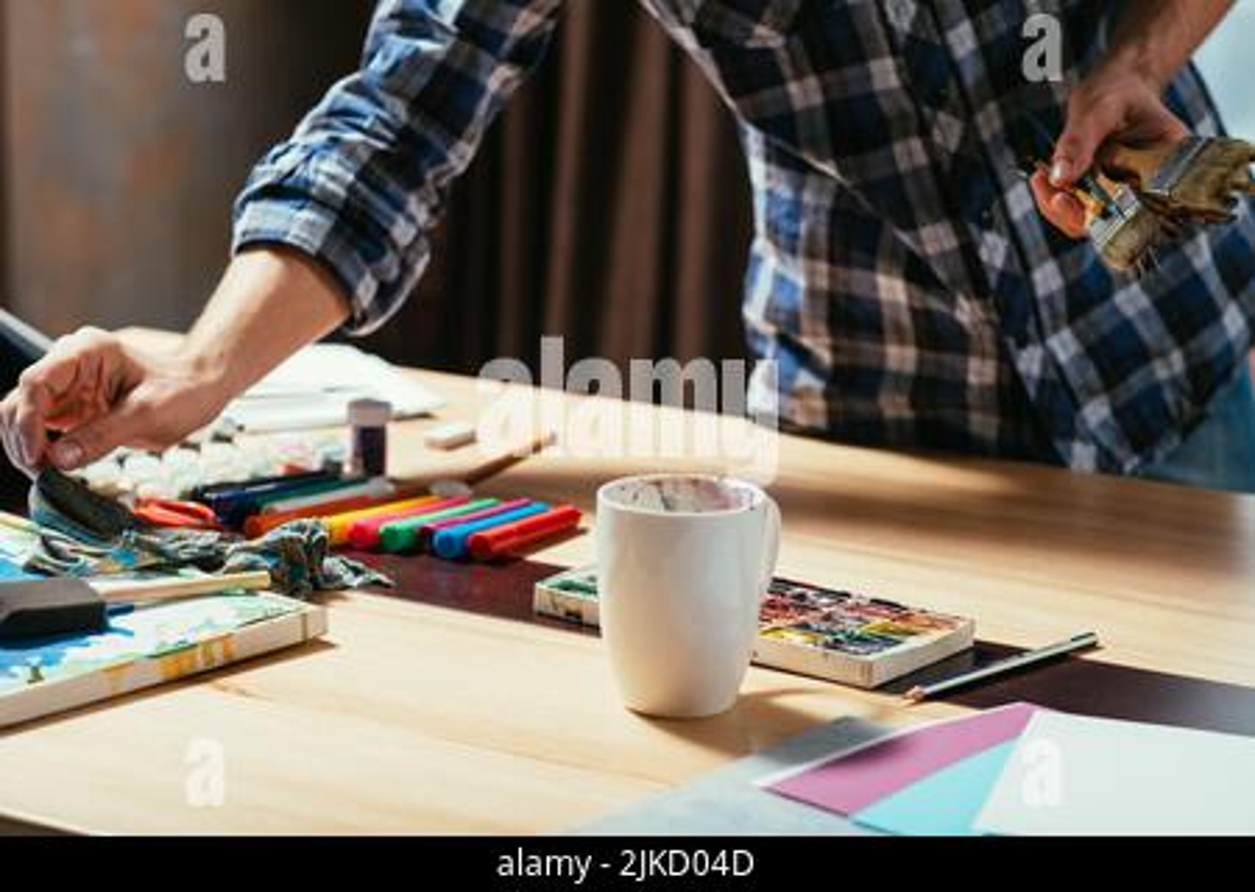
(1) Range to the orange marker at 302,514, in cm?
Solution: That's 162.6 centimetres.
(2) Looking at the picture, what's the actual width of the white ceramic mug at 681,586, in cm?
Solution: roughly 7.6 centimetres
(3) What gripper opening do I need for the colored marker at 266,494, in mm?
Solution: Roughly 10 millimetres.
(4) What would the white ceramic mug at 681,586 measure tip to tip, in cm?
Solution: It's about 11.1 centimetres long.
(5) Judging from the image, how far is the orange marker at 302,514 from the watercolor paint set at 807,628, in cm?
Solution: 32.7 centimetres or so.
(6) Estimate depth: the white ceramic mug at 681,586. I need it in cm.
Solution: Somewhere near 133.9 centimetres.
